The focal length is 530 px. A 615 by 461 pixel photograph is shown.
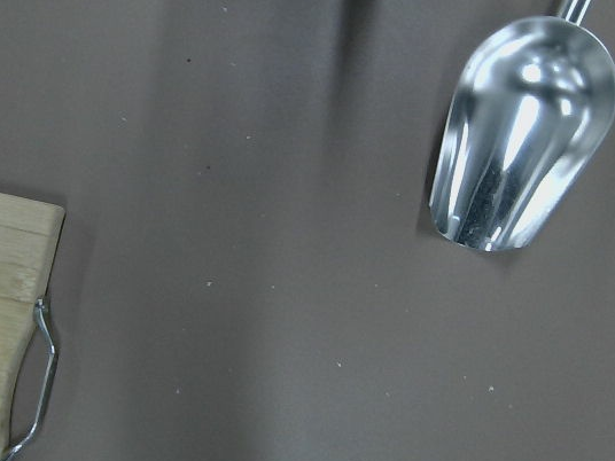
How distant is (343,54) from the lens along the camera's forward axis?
0.371 m

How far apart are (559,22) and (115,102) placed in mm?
291

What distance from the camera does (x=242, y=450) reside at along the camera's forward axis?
1.164 ft

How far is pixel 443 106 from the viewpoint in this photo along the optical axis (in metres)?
0.373

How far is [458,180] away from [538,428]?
17.7cm

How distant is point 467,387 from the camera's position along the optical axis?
1.191 feet

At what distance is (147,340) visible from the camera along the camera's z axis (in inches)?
14.01

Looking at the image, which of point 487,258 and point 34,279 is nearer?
point 34,279

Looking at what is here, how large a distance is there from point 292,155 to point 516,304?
0.185 m

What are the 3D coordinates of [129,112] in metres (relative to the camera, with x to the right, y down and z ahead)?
(-0.123, -0.081, 0.363)

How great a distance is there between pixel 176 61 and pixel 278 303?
0.182 meters

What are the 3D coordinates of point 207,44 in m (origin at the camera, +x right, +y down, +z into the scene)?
(-0.070, -0.130, 0.368)

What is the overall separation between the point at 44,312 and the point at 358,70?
0.268 m

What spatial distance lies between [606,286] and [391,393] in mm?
166

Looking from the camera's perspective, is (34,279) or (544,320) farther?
(544,320)

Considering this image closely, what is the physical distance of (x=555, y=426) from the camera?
36.4cm

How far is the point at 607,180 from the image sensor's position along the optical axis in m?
0.375

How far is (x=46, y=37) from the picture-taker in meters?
0.363

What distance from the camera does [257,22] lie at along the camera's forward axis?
0.370 metres

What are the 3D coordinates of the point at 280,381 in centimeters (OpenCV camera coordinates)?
(-1.8, 10.2, 35.8)
